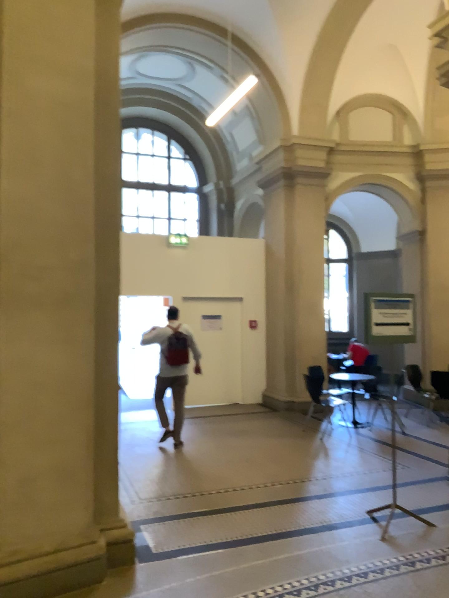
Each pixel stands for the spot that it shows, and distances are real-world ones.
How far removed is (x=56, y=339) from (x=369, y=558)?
2497mm

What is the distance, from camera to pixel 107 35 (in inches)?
138

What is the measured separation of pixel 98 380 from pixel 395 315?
7.86 ft

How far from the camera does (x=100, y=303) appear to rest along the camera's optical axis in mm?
3420

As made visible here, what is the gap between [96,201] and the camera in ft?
11.0

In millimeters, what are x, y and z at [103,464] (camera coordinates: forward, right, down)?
(3342, -803, 1149)

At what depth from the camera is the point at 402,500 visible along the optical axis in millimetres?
4262

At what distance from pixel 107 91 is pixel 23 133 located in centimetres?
74

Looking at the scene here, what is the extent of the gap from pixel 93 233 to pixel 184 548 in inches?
88.9

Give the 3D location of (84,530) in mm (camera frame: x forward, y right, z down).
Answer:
(3148, -874, 1493)

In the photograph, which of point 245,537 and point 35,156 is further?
point 245,537

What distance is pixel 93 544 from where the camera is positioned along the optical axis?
3.17 meters

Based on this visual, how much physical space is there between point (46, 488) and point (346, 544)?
2070mm

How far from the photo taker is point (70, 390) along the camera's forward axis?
3.15 m

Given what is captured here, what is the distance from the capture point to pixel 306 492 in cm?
447

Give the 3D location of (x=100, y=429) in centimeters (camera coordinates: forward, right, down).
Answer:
(333, -82, 91)

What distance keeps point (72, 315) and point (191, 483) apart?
2.36 m

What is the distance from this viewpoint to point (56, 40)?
317 centimetres

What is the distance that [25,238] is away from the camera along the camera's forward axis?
302cm
